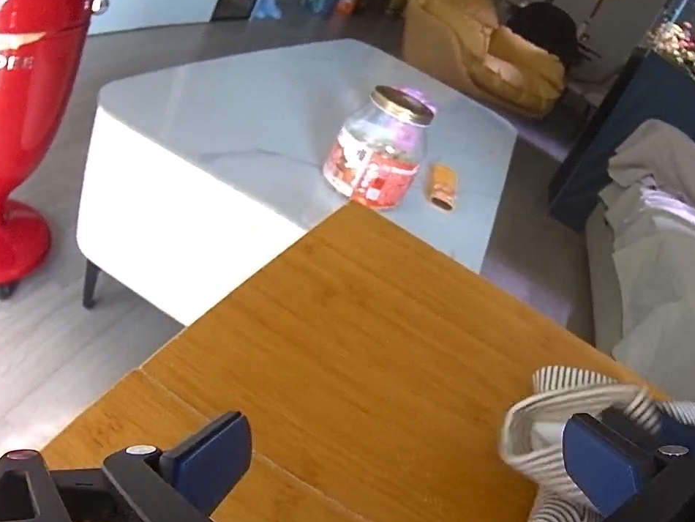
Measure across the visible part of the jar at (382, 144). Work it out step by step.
True size ≈ 11.3 cm
Edge pixels: (343, 126), (421, 163)
Size in the image = √((421 − 343)² + (163 − 126)²) = 86 px
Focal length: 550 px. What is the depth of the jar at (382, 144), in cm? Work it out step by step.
Distance from the camera = focal length × true size ÷ size in the image = 550 × 11.3 ÷ 86 = 72.3 cm
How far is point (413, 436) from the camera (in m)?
0.282
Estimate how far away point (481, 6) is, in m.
2.505
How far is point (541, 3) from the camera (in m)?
3.331
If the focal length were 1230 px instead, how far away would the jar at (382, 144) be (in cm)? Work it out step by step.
Distance from the camera = focal length × true size ÷ size in the image = 1230 × 11.3 ÷ 86 = 161.6 cm
